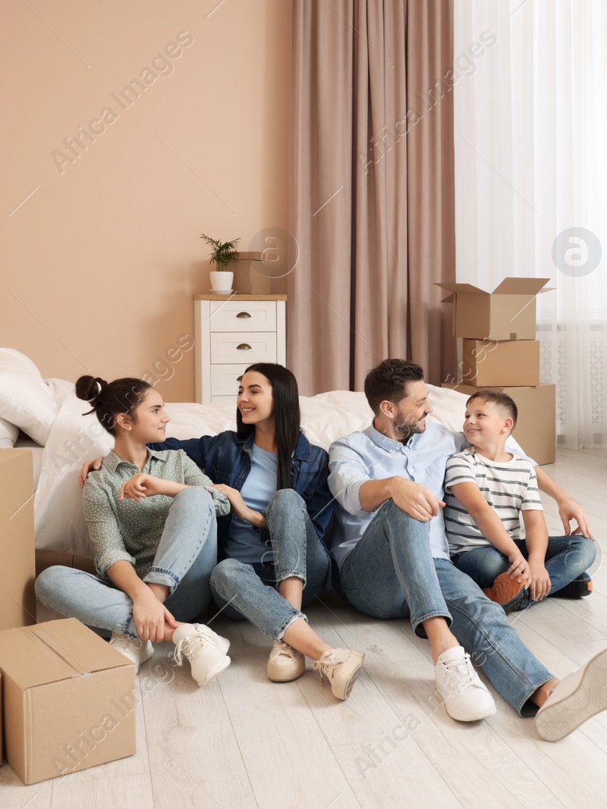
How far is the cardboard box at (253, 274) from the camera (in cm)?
446.1
